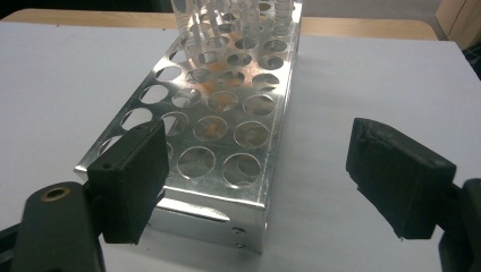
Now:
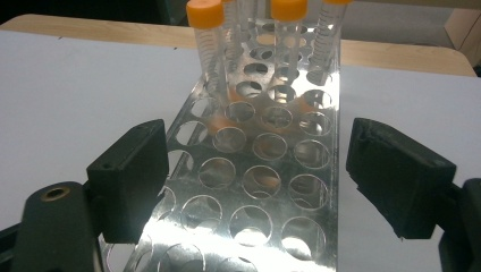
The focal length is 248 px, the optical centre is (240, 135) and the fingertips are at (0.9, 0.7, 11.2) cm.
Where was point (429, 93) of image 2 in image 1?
[391, 55]
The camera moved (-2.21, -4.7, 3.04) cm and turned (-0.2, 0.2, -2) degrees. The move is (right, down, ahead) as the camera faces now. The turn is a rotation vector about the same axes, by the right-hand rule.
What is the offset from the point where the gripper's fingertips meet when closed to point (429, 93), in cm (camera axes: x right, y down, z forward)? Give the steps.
Match in image 1: (391, 55)
Lens distortion: small
With the camera's turn undone = (391, 55) rotated by (0.2, -0.2, 2) degrees = (393, 60)
Disparity in x = 393 − 429 = -36 px
Pixels from centre = 393 − 240 = 153 px
Depth = (focal length × move right − pixels from centre × move ahead) ÷ disparity = (248 × (-2.21) − 153 × 3.04) ÷ (-36) = (-548.08 − 465.12) ÷ (-36) = -1013.2 ÷ (-36) = 28.1 cm
Right of the camera ≈ 21.7 cm
Down from the camera ≈ -4.9 cm
From the fingertips = (right, down, depth) − fingertips = (21.7, -4.9, 28.1) − (0.9, 0.7, 11.2) = (20.8, -5.6, 16.9) cm
Would closing now pinch that exact spot? no
